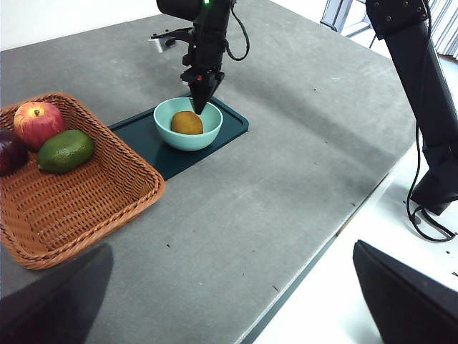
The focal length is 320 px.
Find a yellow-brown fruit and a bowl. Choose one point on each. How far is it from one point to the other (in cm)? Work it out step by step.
Yellow-brown fruit: pixel (186, 122), depth: about 57.1 cm
Bowl: pixel (167, 117), depth: about 60.0 cm
Offset across the image: about 4.2 cm
Depth offset = 60.0 - 57.1 = 2.9 cm
Distance = sqrt(offset across the image^2 + depth offset^2) = sqrt(4.2^2 + 2.9^2) = 5.1 cm
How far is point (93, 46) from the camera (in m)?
0.794
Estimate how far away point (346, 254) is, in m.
0.491
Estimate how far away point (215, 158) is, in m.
0.593
